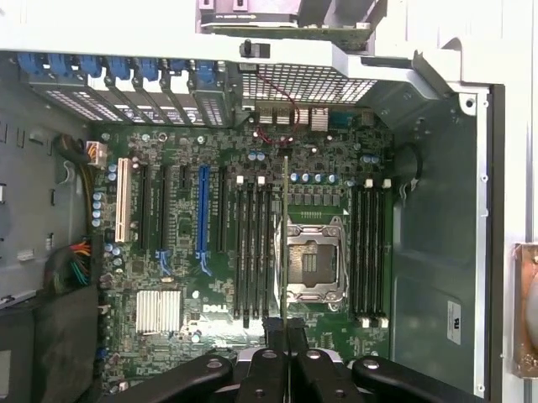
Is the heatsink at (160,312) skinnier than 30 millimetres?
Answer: no
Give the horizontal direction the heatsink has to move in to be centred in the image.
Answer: right
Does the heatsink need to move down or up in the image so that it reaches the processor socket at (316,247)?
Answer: up
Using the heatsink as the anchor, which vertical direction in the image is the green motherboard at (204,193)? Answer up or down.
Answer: up
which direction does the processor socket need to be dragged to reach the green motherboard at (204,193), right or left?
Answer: left
